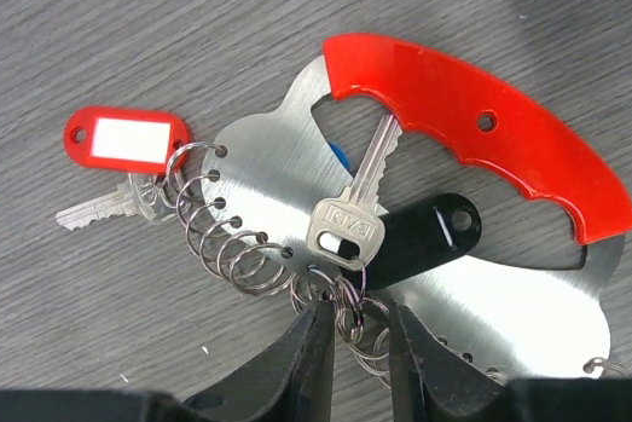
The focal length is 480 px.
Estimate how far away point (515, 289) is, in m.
0.160
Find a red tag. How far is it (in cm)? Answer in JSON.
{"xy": [123, 138], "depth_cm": 16.6}
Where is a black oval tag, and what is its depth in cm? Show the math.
Position in the image: (424, 241)
Edge pixels: (376, 254), (478, 214)
Span in the image = √((478 - 376)² + (254 - 214)²) = 110 px
True span ≈ 3.6 cm
Distance = focal length · true span / span in the image = 480 · 3.6 / 110 = 15.7 cm
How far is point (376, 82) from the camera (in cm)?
15.4
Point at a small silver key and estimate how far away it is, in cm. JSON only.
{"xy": [96, 213], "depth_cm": 17.3}
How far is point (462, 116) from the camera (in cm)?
15.3
